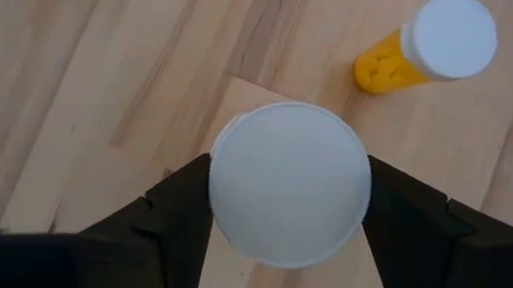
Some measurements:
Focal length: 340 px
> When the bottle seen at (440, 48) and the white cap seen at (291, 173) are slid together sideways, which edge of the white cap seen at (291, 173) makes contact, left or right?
right
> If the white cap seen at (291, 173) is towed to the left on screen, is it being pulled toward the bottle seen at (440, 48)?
no
